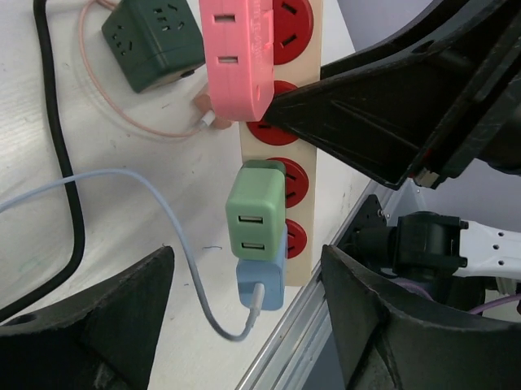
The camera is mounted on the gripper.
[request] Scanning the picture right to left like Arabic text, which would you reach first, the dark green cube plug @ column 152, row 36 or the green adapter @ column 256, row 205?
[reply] the green adapter
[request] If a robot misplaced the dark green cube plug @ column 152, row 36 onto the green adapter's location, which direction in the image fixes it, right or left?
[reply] left
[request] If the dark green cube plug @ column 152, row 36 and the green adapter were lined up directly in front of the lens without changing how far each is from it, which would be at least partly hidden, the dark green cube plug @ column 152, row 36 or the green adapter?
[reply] the dark green cube plug
